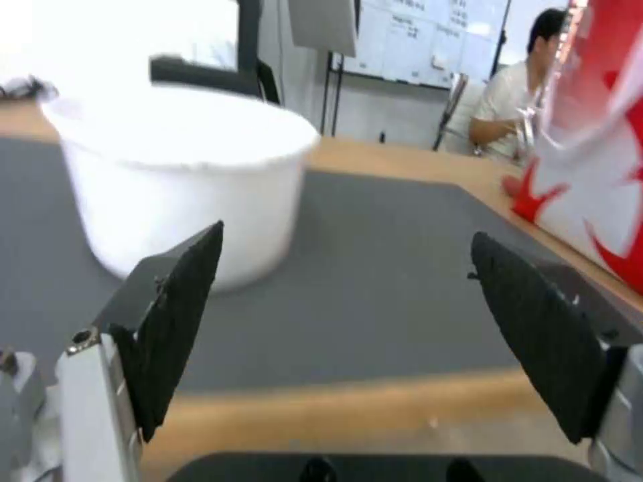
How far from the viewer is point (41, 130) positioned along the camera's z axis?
1.681 feet

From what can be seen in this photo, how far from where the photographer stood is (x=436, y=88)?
312.7cm

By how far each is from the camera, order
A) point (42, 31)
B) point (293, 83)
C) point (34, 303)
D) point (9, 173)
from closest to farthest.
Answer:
point (34, 303) → point (9, 173) → point (42, 31) → point (293, 83)

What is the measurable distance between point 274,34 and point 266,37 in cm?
8.3

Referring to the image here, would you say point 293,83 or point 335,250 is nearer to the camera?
point 335,250

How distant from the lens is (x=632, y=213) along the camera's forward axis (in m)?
0.386

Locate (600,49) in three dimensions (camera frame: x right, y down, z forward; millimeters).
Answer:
(337, -176, 388)

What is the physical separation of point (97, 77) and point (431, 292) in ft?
2.548

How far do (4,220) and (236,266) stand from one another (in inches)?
9.08

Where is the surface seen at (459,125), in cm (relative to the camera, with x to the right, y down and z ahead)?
(95.6, -61.5, 224.9)

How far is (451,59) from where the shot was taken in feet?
10.085

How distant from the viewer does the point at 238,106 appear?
403 mm

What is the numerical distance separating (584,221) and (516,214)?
0.135 m

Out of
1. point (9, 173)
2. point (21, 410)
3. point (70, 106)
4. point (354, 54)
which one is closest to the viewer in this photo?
point (21, 410)

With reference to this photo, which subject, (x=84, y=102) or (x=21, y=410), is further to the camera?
(x=84, y=102)

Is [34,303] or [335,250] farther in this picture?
[335,250]

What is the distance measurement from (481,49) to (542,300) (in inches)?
144.16

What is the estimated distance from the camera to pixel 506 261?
0.108 meters

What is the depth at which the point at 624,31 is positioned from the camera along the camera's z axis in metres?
0.363

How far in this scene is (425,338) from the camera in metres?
0.290

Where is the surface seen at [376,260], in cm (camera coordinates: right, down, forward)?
(6.3, 1.5, 37.6)

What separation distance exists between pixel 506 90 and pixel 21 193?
7.573 feet

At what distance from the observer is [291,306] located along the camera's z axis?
0.292 meters
